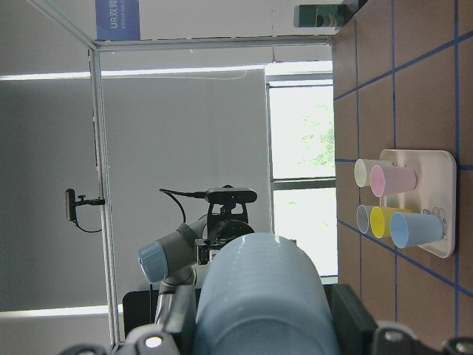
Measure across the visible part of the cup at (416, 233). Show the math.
Real span: about 6.4 cm
Endpoints: (416, 214), (416, 245)
Span in pixels = 245 - 214 = 31 px
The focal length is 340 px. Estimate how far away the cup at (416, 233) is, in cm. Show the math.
Distance from the camera = focal length * real span / span in pixels = 340 * 6.4 / 31 = 70.2 cm
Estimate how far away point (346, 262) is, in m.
1.311
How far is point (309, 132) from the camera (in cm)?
255.5
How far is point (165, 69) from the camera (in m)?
2.290
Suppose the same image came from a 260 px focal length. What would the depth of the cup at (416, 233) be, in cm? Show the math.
Distance from the camera = focal length * real span / span in pixels = 260 * 6.4 / 31 = 53.7 cm
